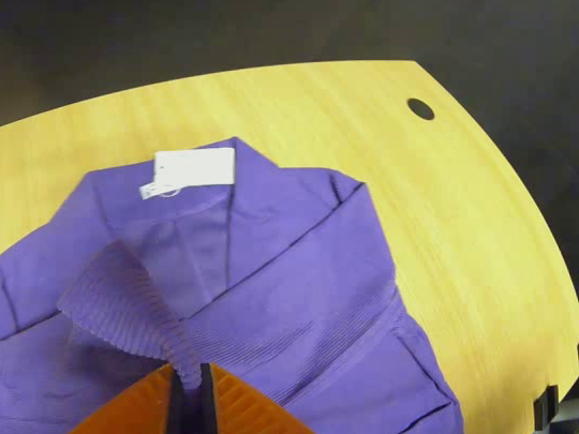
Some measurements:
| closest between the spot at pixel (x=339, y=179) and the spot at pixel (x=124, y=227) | The spot at pixel (x=124, y=227) |
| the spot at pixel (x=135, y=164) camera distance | 0.344m |
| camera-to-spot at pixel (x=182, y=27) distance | 0.332m |
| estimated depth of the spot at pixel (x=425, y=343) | 0.330m |
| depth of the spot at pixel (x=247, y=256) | 0.326m |
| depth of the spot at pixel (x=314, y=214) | 0.363m |
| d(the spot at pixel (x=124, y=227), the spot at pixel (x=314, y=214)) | 0.196m |
